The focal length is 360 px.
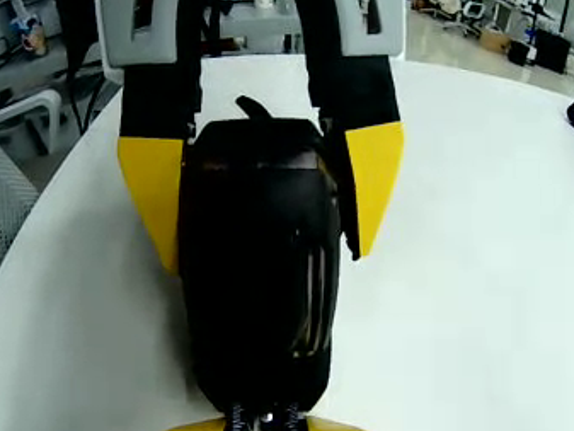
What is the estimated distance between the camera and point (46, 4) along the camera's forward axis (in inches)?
30.67

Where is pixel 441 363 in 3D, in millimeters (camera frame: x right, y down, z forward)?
(68, 61, 136)

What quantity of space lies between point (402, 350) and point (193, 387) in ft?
0.289

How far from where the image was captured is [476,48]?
344.1 cm

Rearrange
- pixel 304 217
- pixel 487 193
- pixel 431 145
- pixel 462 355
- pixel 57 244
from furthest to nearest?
1. pixel 431 145
2. pixel 487 193
3. pixel 57 244
4. pixel 462 355
5. pixel 304 217

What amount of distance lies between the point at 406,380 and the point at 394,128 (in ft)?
0.317

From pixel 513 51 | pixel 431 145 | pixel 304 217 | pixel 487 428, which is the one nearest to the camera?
pixel 304 217

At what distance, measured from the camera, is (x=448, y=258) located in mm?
180

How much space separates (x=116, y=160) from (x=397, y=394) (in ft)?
0.773

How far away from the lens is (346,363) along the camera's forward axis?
136 millimetres

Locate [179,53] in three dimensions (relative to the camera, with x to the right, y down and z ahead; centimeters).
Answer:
(-3.1, -5.0, 9.8)

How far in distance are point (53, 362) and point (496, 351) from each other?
0.202 meters

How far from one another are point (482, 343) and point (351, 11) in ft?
0.478

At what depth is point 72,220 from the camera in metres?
0.196

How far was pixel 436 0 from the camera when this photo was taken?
392.6cm

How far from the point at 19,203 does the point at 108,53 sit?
17.4cm

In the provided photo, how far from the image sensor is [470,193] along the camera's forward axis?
22.5 centimetres

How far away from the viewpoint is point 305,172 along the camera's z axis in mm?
91

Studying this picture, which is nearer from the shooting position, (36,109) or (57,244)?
(57,244)

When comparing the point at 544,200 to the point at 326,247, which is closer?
the point at 326,247

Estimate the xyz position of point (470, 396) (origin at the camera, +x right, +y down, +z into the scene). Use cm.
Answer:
(7.9, 7.2, 12.3)

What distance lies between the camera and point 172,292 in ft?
0.526

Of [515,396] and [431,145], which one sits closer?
[515,396]
